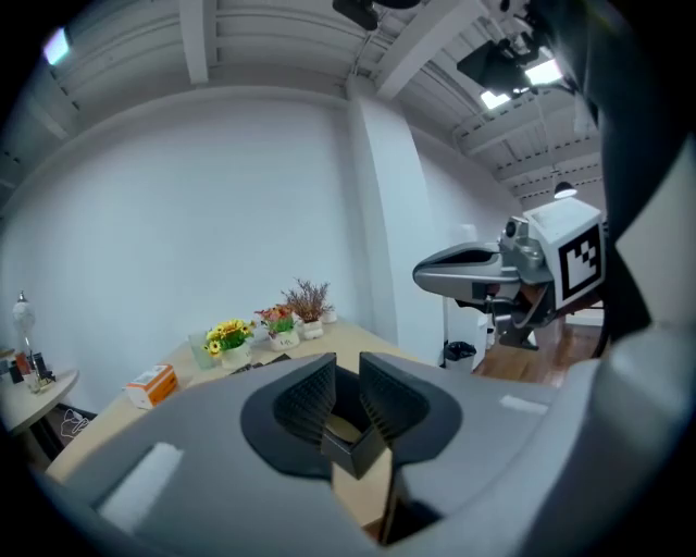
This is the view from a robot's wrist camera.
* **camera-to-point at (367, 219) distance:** 121 centimeters
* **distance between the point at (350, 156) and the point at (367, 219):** 59 centimeters
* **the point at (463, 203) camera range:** 177 centimeters
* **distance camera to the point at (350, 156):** 120 centimeters
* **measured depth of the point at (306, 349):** 65 centimeters
